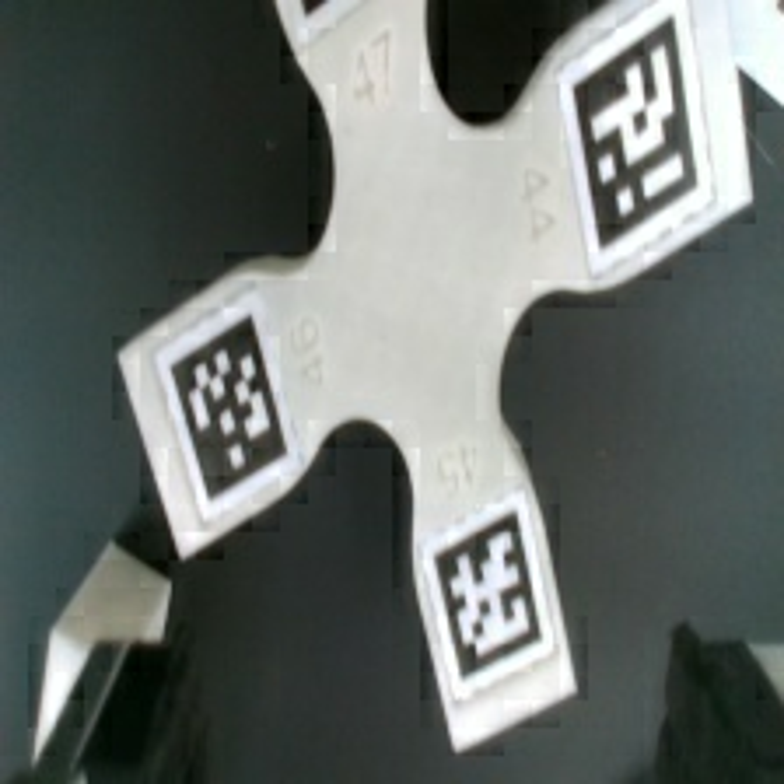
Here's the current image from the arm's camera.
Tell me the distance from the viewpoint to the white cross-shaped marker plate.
Around 111 mm.
